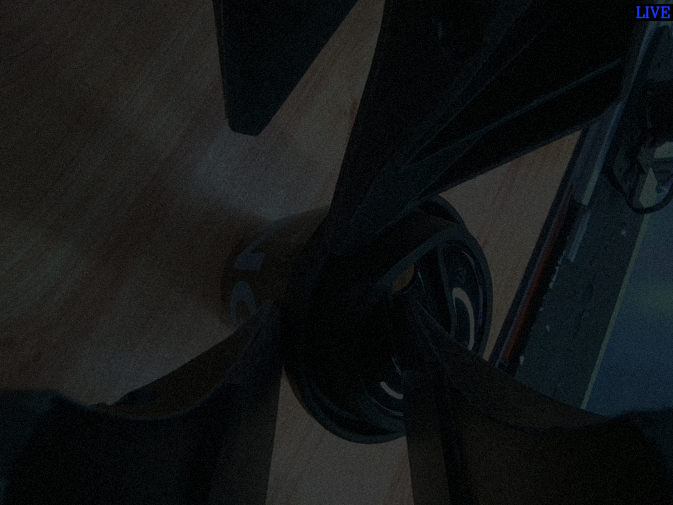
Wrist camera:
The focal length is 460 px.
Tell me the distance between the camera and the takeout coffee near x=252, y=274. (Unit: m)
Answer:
~0.174 meters
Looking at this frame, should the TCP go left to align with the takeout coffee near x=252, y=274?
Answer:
yes
